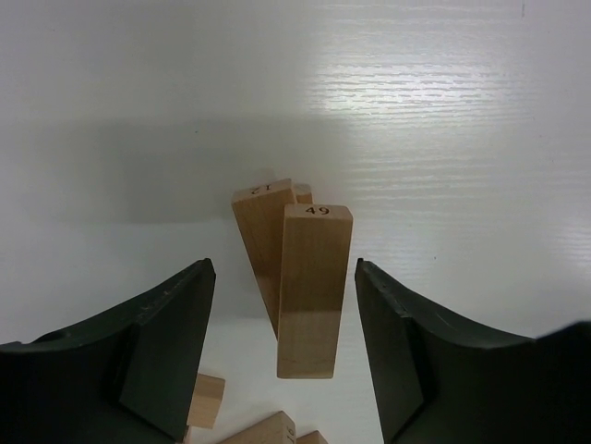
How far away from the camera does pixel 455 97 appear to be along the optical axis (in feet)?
0.51

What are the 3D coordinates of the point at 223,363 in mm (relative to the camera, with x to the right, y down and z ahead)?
(-42, 79, 204)

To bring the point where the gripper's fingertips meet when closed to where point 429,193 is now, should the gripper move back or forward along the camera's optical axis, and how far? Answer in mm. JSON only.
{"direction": "forward", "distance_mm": 22}

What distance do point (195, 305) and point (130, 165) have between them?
0.08 metres

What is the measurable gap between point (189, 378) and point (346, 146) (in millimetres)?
111

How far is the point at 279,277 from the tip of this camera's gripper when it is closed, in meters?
0.005

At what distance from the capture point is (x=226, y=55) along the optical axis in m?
0.15

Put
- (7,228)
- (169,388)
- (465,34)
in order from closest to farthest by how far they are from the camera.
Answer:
(169,388) < (465,34) < (7,228)

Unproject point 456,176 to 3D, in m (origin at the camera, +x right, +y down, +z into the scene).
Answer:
(0.074, -0.022, 0.168)

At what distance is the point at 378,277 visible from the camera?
0.386 feet

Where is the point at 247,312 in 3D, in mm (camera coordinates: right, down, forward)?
(-28, 47, 192)

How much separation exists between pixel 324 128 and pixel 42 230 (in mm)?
141

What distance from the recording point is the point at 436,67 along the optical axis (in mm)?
151

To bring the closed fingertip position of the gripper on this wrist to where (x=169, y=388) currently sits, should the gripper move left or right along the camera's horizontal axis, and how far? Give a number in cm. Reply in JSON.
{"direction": "left", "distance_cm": 2.9}

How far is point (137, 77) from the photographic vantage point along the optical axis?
148mm

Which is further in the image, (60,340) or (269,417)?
(269,417)

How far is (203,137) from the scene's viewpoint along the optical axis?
0.517 feet

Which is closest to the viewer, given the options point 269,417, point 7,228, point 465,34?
point 465,34

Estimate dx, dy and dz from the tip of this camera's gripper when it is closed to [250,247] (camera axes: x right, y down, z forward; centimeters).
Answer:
(-1.3, -0.8, 0.1)

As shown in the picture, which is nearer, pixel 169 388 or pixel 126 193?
pixel 169 388

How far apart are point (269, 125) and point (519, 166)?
0.12m

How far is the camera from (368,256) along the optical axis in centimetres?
18.2

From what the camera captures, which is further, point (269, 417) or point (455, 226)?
point (269, 417)

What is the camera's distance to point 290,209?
0.432 ft

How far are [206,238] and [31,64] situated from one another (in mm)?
100

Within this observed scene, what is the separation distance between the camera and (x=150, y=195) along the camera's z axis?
16.6 centimetres

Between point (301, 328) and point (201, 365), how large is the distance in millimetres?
94
